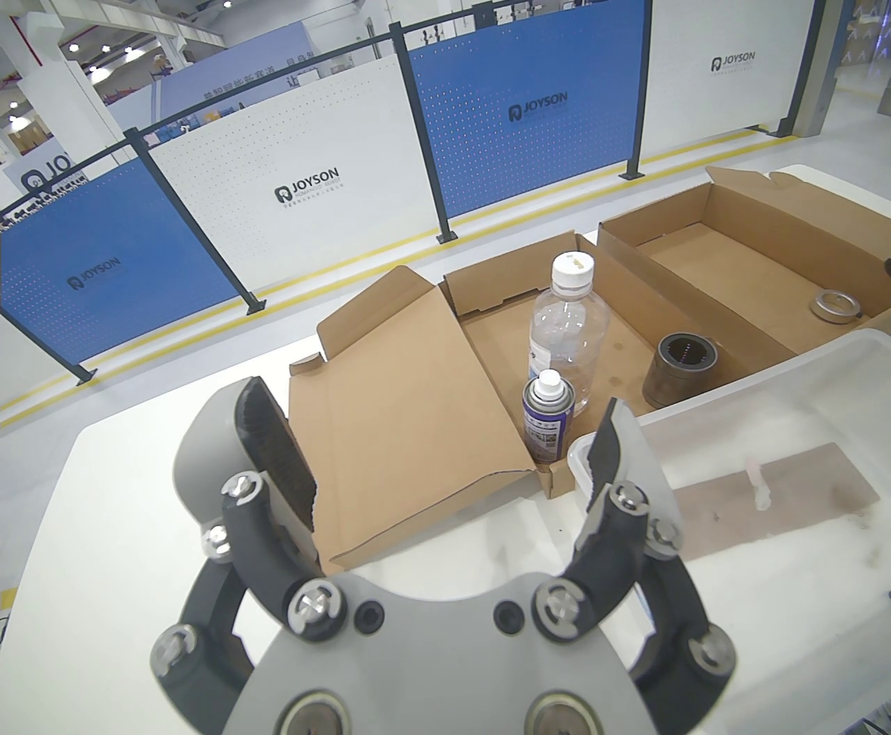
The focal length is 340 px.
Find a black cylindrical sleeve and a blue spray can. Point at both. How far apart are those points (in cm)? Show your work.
Black cylindrical sleeve: at (679, 370), depth: about 30.2 cm
Blue spray can: at (548, 416), depth: about 28.1 cm
Difference across the image: about 13.5 cm
Depth difference = 30.2 - 28.1 = 2.1 cm
Total distance = sqrt(difference across the image^2 + depth difference^2) = sqrt(13.5^2 + 2.1^2) = 13.7 cm
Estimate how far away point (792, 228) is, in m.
0.41
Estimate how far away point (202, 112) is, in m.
1.68
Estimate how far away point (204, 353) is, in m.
2.22
